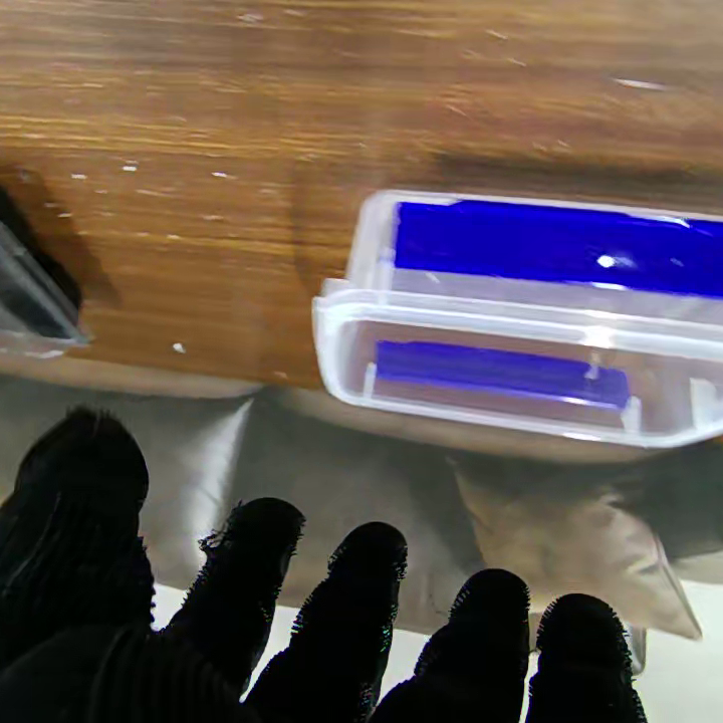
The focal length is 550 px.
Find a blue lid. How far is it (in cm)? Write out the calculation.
Pixel: (596, 247)
Edge pixels: (597, 285), (605, 210)
Span in the image = √((605 − 597)² + (285 − 210)²) = 75 px
Physical span ≈ 3.0 cm
Depth = focal length × physical span / span in the image = 550 × 3.0 / 75 = 22.0 cm
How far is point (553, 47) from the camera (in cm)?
17.1
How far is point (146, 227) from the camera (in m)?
0.32
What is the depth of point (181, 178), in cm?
27.1
